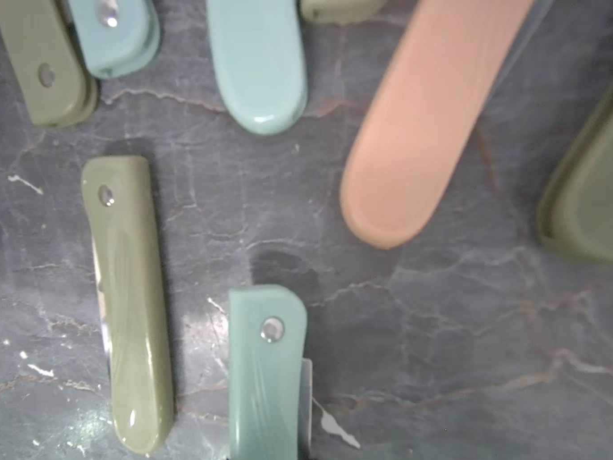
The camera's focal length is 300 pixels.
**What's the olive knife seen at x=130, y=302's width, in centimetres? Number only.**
2.4

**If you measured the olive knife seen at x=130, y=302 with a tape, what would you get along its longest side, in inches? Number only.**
3.8

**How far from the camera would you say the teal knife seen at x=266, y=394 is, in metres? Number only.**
0.083

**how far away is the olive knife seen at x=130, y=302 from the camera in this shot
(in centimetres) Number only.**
9.6

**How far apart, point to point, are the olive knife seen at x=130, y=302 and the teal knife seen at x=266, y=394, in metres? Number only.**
0.051

